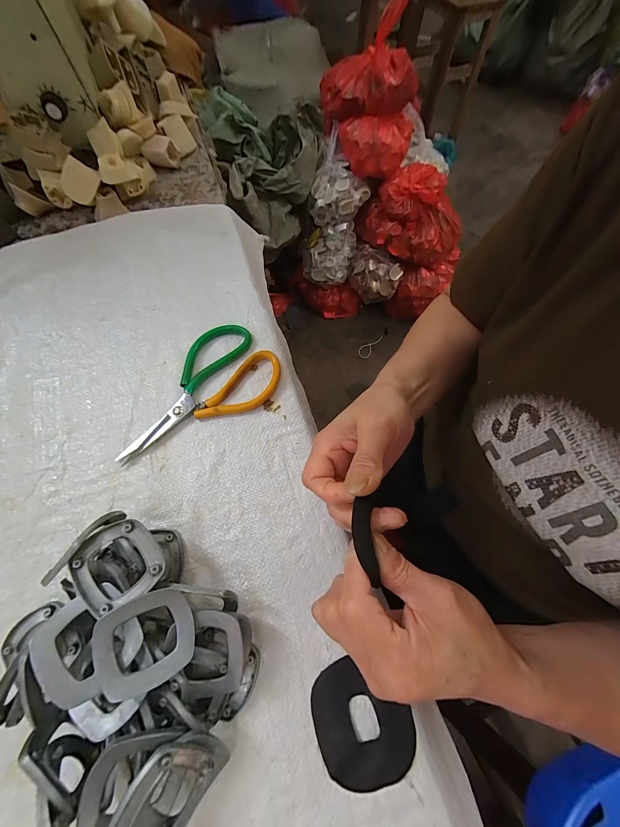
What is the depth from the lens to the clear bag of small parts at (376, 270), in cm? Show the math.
Edges: (352, 259), (399, 283)
True size parallel to the image plane ≈ 19.8 cm
Size in the image = sqrt((399 - 352)^2 + (283 - 259)^2) = 53 px
Focal length ≈ 300 px
Depth = focal length * true size / size in the image = 300 * 19.8 / 53 = 112.1 cm
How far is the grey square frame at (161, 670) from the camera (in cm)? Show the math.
Edges: (143, 595), (143, 696)
True size parallel to the image plane ≈ 7.1 cm
Size in the image = 696 - 595 = 101 px
Depth = focal length * true size / size in the image = 300 * 7.1 / 101 = 21.1 cm
